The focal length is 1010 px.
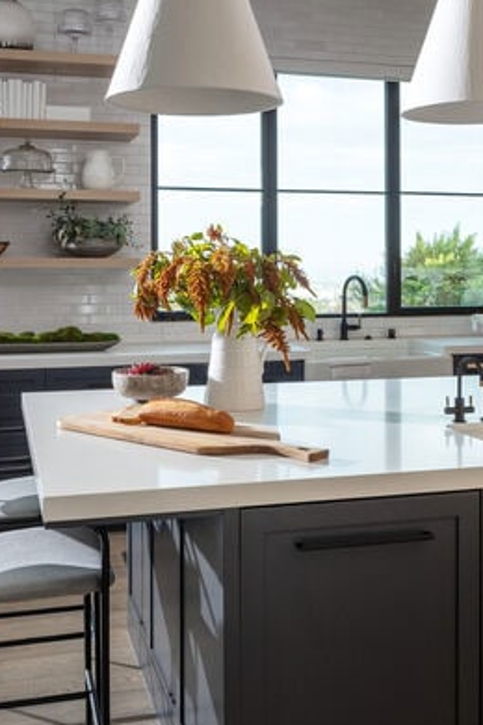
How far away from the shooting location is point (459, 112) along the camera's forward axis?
291 cm

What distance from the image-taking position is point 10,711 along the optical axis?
3.17m

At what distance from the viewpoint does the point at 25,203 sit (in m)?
5.80

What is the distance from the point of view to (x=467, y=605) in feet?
7.51

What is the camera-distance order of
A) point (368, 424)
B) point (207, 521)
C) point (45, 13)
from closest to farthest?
point (207, 521) → point (368, 424) → point (45, 13)

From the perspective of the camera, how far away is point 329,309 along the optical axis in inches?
251

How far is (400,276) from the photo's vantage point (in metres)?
6.48

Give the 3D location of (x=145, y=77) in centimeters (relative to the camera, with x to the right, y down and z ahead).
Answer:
(-22, -66, 231)

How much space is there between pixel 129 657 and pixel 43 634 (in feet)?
1.46

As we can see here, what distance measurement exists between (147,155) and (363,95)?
1498mm

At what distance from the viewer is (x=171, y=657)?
275 cm

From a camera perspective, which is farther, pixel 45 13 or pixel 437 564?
pixel 45 13

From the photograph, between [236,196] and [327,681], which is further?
[236,196]

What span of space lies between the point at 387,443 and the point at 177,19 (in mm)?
1132

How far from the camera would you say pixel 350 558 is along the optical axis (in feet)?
7.20

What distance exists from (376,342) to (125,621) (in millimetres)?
2411

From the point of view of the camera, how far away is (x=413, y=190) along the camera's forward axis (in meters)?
6.51

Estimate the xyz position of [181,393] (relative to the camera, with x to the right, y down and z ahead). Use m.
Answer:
(-0.18, 0.09, 3.08)

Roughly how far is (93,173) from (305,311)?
3124 millimetres

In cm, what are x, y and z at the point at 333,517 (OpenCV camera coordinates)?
(20, 33, 216)

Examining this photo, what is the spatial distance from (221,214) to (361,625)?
4.29 m

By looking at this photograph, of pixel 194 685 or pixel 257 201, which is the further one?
pixel 257 201

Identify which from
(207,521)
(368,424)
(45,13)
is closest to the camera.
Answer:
(207,521)
